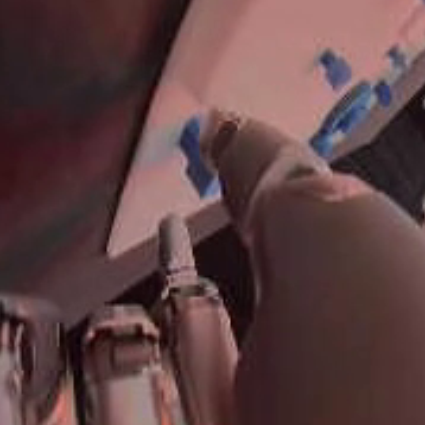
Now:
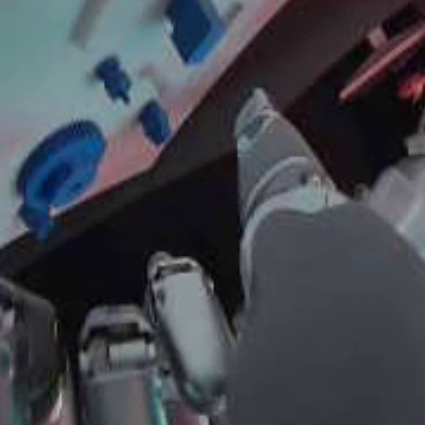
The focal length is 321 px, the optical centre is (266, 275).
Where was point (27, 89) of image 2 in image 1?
[379, 48]
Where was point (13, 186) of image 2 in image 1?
[327, 112]
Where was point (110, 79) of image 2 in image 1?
[398, 55]
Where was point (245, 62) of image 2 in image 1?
[416, 62]
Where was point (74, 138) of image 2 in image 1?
[369, 88]
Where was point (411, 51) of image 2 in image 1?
out of view
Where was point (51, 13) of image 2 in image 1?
[410, 14]
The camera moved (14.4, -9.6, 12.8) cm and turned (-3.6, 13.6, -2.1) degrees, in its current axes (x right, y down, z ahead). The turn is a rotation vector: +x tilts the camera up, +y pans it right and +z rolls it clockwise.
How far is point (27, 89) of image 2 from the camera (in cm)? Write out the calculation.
Match in image 1: (379, 48)
Lens distortion: too large to triangulate
Depth: about 10.5 cm
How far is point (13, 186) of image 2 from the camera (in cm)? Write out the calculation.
Match in image 1: (327, 112)
Lens distortion: too large to triangulate
Depth: about 15.2 cm
